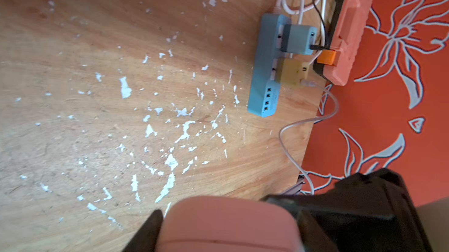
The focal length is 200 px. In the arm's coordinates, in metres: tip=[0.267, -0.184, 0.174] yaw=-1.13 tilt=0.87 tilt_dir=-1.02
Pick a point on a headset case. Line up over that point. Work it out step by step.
Headset case: at (228, 241)
Where the gripper would land: (101, 119)
Gap right in the image: about -0.018 m (measured in the arm's xy plane; from this camera angle, the point appears right of the landing spot)
Gap up in the image: about 0.020 m (measured in the arm's xy plane; from this camera angle, the point appears below the landing spot)
Image right, in the arm's axes = (cos(yaw), sin(yaw)) = (cos(-1.13), sin(-1.13)) = (0.427, -0.904)
Image up, in the arm's axes = (-sin(yaw), cos(yaw)) = (0.904, 0.427)
Move = gap right * image right + gap up * image up = -0.018 * (0.427, -0.904) + 0.020 * (0.904, 0.427) = (0.010, 0.025) m
New position = tip + move = (0.267, -0.184) + (0.010, 0.025) = (0.277, -0.159) m
Distance to move = sqrt(0.010^2 + 0.025^2) = 0.027 m
Lined up before the move (within 0.02 m)? 0.027 >= 0.02, so no
